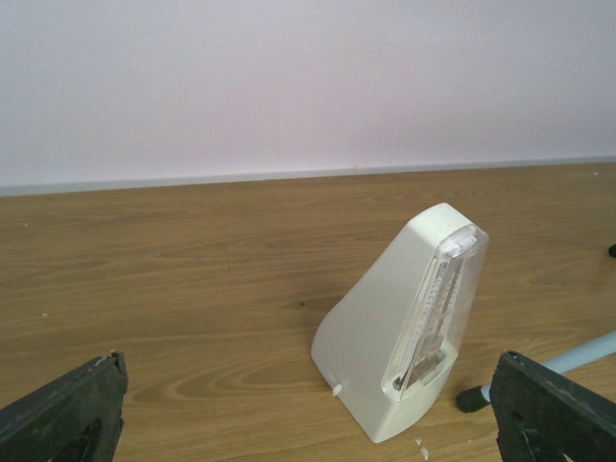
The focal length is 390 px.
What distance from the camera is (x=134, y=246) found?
0.45 m

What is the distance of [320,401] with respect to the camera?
347 mm

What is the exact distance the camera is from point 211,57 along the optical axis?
18.10 inches

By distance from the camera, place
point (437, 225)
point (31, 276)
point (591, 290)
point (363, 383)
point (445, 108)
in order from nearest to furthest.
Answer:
point (437, 225), point (363, 383), point (31, 276), point (591, 290), point (445, 108)

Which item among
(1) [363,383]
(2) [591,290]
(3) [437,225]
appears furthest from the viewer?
(2) [591,290]

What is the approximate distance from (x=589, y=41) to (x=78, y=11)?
658 mm

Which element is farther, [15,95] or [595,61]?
[595,61]

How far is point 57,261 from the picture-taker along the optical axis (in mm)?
425

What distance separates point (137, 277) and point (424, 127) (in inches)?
18.07

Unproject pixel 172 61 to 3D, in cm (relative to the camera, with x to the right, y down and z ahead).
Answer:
(-15.7, -19.7, 45.3)

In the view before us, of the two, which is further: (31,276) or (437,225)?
(31,276)

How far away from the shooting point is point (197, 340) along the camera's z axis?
37.7 cm

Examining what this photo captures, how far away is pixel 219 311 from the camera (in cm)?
40.2

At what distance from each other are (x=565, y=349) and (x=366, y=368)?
0.26 m

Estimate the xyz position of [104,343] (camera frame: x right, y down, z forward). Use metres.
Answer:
(-0.193, 0.106, 0.364)

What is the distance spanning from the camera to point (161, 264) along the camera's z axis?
17.23 inches

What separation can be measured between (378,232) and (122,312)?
31.5 centimetres

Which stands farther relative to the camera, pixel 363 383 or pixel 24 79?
pixel 24 79

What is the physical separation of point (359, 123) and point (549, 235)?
309 mm

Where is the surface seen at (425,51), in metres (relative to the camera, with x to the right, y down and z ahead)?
(0.154, -0.236, 0.515)

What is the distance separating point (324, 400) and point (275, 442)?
5.6cm

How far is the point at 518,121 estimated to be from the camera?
2.096ft

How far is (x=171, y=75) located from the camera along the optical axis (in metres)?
0.46
